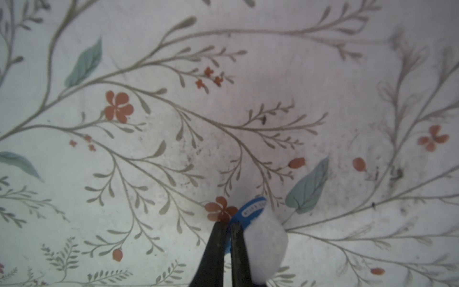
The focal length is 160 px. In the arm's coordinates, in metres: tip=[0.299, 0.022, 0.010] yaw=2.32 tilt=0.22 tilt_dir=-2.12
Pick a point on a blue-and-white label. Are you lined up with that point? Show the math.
Blue-and-white label: pixel (258, 231)
Going straight down, the gripper lands at: (228, 232)
Gap right in the picture ≈ 0.017 m
Gap up in the picture ≈ 0.006 m
Picture right, in the arm's axes = (cos(yaw), sin(yaw)) = (cos(2.32), sin(2.32)) = (-0.681, 0.732)
Picture up, in the arm's axes = (-sin(yaw), cos(yaw)) = (-0.732, -0.681)
Move = gap right × picture right + gap up × picture up = 0.017 × (-0.681, 0.732) + 0.006 × (-0.732, -0.681) = (-0.016, 0.008) m
Target = tip + move = (0.299, 0.022) + (-0.016, 0.008) = (0.283, 0.030) m
Distance to move = √((-0.016)² + 0.008²) = 0.018 m
Lined up (within 0.02 m)? 0.018 < 0.02, so yes
